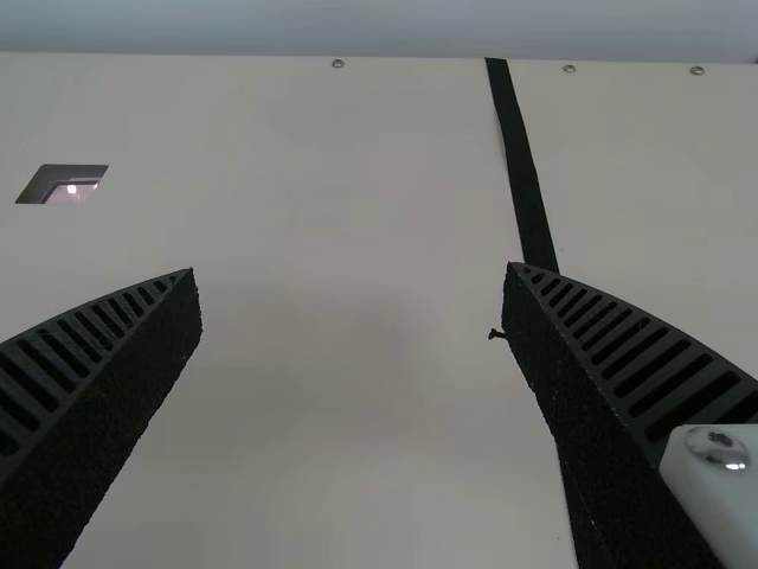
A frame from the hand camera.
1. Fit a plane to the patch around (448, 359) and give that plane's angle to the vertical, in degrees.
roughly 90 degrees
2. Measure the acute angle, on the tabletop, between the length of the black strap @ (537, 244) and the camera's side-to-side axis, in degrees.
roughly 88 degrees
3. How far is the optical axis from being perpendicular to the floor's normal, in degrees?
roughly 53 degrees
